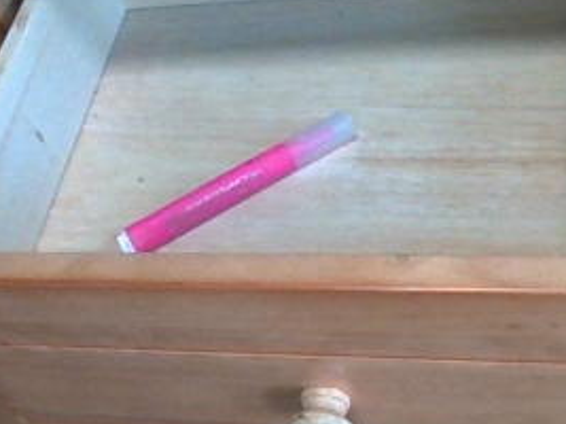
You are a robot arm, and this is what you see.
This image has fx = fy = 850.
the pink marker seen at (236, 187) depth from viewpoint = 0.424 m
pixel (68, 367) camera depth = 0.327 m
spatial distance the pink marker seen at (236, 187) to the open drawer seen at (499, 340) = 0.192 m
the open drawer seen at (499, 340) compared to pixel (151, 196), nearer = The open drawer seen at (499, 340)
